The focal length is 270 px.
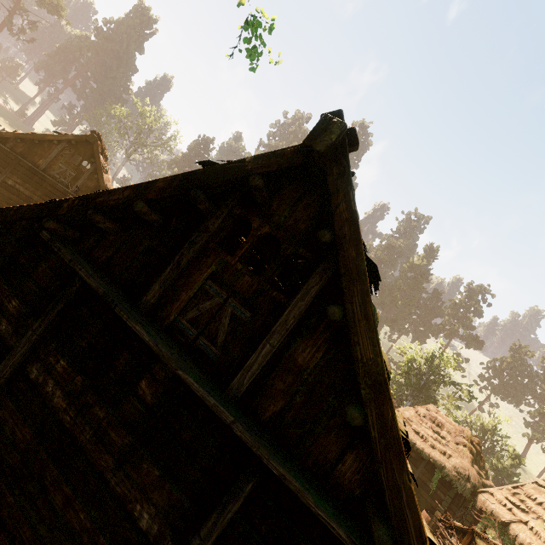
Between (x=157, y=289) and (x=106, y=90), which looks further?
(x=106, y=90)

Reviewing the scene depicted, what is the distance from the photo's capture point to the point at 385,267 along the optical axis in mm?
68625

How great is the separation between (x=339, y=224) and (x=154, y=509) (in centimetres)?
449

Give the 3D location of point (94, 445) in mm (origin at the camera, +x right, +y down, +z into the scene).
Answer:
(-2543, 2482, 3902)

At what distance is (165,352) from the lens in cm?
388

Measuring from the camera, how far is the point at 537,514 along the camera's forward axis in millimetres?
14898

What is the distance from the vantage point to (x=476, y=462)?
62.0 ft

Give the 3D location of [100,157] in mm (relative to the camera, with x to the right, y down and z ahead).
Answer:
(-12308, -8277, 19547)

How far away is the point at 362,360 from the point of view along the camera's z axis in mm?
3283

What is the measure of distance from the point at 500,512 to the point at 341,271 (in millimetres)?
21495

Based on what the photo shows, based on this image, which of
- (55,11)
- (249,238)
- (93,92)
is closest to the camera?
(249,238)

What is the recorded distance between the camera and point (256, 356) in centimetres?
397

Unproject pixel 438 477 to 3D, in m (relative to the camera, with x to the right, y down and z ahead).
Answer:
(11.09, 13.65, 18.16)

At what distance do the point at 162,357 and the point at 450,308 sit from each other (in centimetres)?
7039

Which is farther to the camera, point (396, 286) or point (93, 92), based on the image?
point (93, 92)

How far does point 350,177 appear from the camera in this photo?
3855 millimetres

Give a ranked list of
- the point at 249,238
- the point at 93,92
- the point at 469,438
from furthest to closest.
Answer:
the point at 93,92
the point at 469,438
the point at 249,238

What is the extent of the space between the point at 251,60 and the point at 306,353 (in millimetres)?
6704

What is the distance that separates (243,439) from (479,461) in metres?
24.9

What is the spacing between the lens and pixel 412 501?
2.86 m

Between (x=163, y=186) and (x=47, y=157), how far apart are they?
20187 millimetres

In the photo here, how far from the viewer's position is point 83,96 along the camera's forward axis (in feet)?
232

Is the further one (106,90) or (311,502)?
(106,90)
